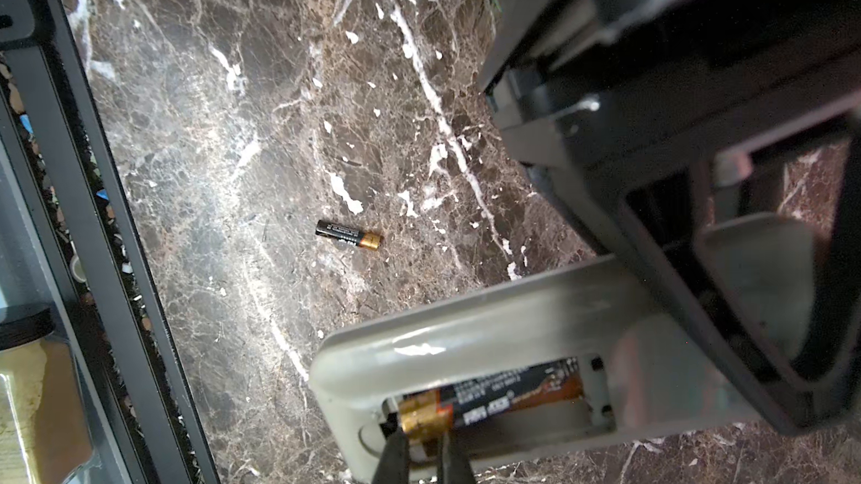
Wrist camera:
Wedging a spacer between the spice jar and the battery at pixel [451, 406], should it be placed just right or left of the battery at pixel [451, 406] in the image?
left
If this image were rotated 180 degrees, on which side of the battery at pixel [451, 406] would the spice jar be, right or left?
right
